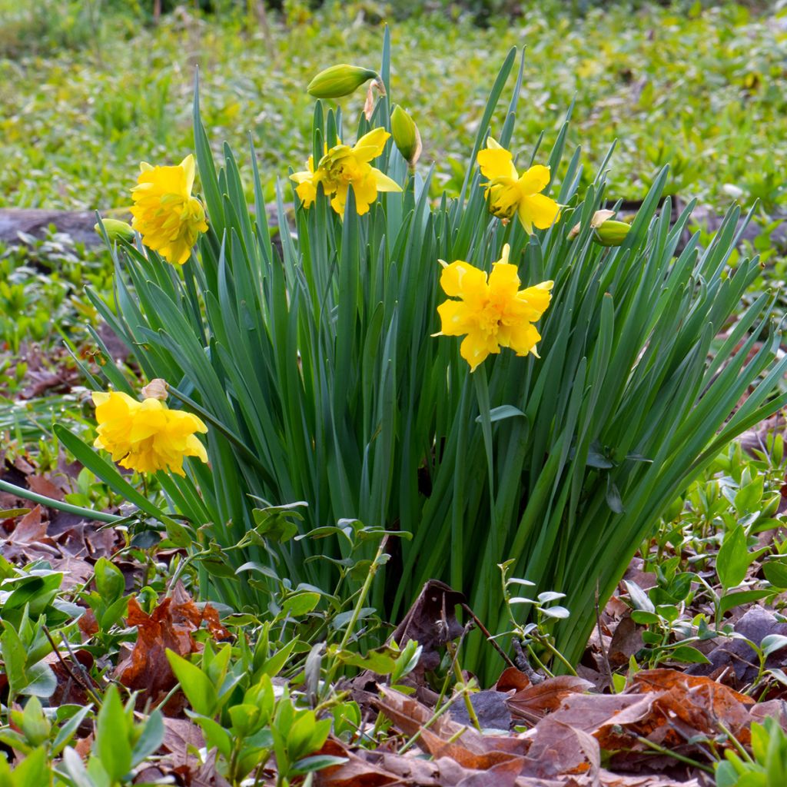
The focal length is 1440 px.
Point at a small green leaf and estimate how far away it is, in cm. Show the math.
Position in the image: (113, 736)
Endpoints: (110, 685), (116, 781)
Size in the image = √((116 - 110)² + (781 - 685)²) = 96 px
Physical size ≈ 4.7 cm
Depth = focal length · physical size / size in the image = 1440 · 4.7 / 96 = 70.5 cm
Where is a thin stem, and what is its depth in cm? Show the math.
Position in the image: (356, 614)
Endpoints: (320, 700), (386, 535)
Size in the image = √((386 - 320)² + (700 - 535)²) = 178 px
Physical size ≈ 10.3 cm
Depth = focal length · physical size / size in the image = 1440 · 10.3 / 178 = 83.3 cm
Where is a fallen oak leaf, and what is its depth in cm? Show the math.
Position in the image: (154, 650)
Endpoints: (141, 702), (165, 598)
Size in the image = √((165 - 141)² + (702 - 598)²) = 107 px
Physical size ≈ 6.9 cm
Depth = focal length · physical size / size in the image = 1440 · 6.9 / 107 = 92.9 cm
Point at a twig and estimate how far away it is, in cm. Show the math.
Position in the image: (601, 642)
Endpoints: (596, 580), (612, 691)
Size in the image = √((612 - 596)² + (691 - 580)²) = 112 px
Physical size ≈ 7.6 cm
Depth = focal length · physical size / size in the image = 1440 · 7.6 / 112 = 97.7 cm
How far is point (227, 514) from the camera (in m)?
1.025
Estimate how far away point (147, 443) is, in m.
0.887
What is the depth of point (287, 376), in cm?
97.9
